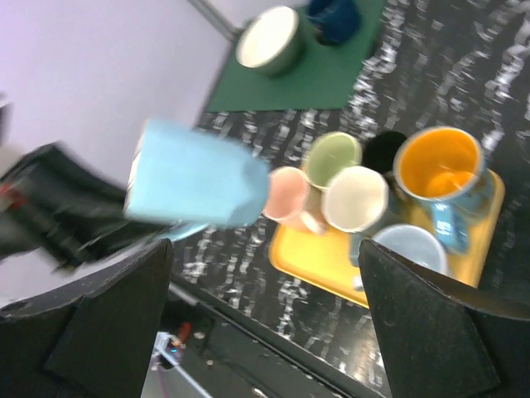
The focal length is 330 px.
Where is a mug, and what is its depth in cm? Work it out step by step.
Pixel: (440, 170)
Edges: (416, 133), (479, 219)
Apparent size = √((479 − 416)² + (219 − 133)²) = 107 px
Physical size ≈ 12.5 cm
Distance = focal length × physical size ÷ apparent size = 330 × 12.5 ÷ 107 = 38.6 cm
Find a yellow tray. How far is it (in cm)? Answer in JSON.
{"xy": [315, 259], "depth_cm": 52.0}
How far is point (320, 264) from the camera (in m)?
0.513
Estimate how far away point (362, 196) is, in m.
0.390
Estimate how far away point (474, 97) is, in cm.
45.5
